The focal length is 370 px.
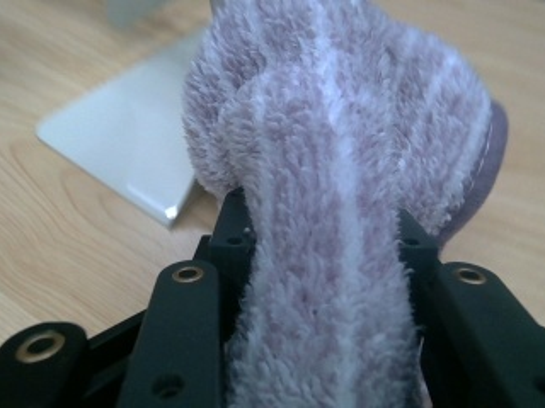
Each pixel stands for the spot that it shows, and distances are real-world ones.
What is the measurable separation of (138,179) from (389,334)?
0.395 ft

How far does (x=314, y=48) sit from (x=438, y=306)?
2.43 inches

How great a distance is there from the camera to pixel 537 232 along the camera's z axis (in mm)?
157

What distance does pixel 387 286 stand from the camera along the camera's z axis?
0.234 feet

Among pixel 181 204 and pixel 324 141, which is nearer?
pixel 324 141

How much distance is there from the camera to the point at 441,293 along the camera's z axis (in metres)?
0.068

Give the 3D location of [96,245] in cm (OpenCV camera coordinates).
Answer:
(-6.4, 1.5, 13.4)

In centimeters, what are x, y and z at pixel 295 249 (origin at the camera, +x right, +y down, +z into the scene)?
(0.4, 0.9, 7.2)

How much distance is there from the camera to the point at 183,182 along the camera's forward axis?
0.510 feet

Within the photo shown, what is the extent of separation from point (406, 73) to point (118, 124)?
0.430 feet

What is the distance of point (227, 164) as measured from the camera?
96mm

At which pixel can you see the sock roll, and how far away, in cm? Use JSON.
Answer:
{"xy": [334, 145], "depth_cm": 7.7}

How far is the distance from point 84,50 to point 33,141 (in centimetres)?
7.3

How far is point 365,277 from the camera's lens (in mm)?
70

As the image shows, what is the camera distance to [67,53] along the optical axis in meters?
0.202

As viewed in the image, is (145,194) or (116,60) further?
(116,60)

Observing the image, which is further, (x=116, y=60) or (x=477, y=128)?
(x=116, y=60)

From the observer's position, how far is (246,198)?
8.7 centimetres
